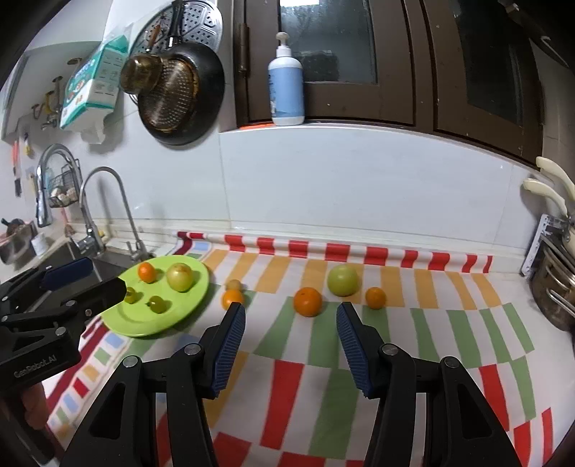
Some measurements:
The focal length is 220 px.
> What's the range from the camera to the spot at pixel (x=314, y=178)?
14.7in.
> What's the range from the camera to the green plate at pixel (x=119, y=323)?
10.2in.
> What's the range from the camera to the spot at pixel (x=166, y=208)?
19.1in.
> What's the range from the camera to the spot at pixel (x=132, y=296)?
12.1in.
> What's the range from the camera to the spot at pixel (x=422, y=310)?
11.5in.
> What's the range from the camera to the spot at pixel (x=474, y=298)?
11.5in.
